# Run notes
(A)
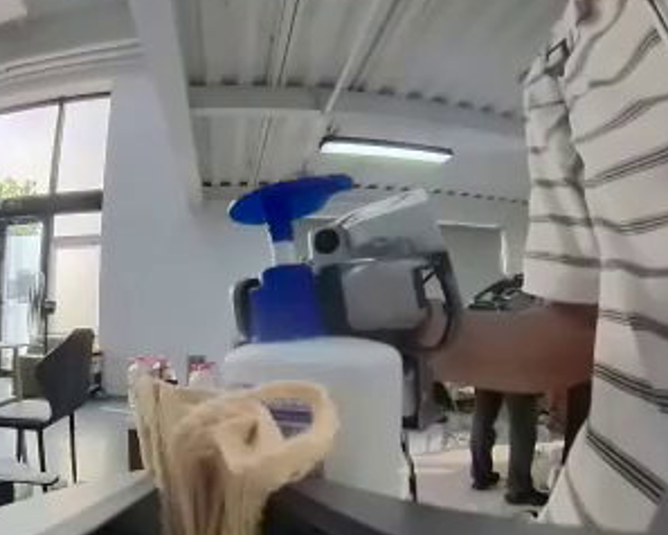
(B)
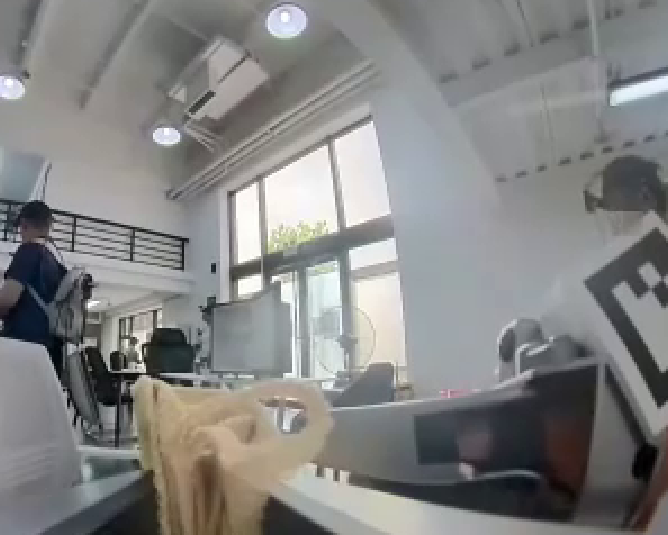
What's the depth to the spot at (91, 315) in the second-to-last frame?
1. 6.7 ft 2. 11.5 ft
2.
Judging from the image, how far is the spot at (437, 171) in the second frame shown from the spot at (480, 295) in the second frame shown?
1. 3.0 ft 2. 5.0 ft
2.
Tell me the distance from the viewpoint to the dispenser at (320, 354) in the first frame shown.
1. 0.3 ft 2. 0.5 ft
1.
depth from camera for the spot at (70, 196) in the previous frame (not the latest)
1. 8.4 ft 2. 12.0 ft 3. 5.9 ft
2.
